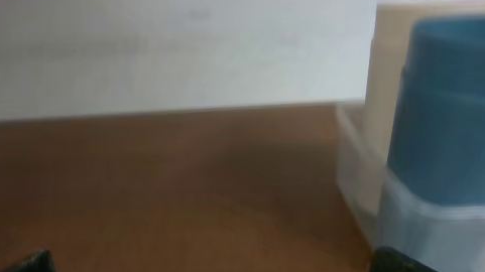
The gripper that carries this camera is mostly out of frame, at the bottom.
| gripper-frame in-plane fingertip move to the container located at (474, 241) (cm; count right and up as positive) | 17.9, -8.3 |
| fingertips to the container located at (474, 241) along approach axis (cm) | 10.4 |
